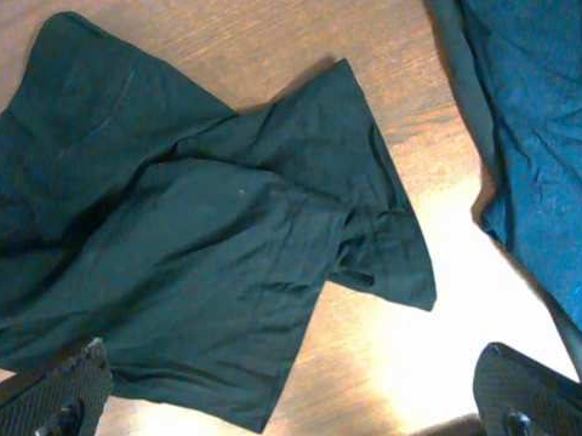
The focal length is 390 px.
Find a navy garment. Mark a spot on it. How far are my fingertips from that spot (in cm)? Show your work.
Where the fingertips would meet: pixel (290, 361), depth ≈ 9.5 cm
Navy garment: pixel (144, 219), depth ≈ 38.2 cm
Ahead = object depth − fingertip depth = 38.2 − 9.5 = 28.7 cm
Right of the fingertips ≈ -14.2 cm
Down from the fingertips ≈ -3.2 cm
Distance = √(ahead² + right² + down²) = √(28.7² + (-14.2)² + (-3.2)²) = 32.2 cm
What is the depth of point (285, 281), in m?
0.424
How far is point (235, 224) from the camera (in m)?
0.408
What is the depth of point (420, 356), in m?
0.423
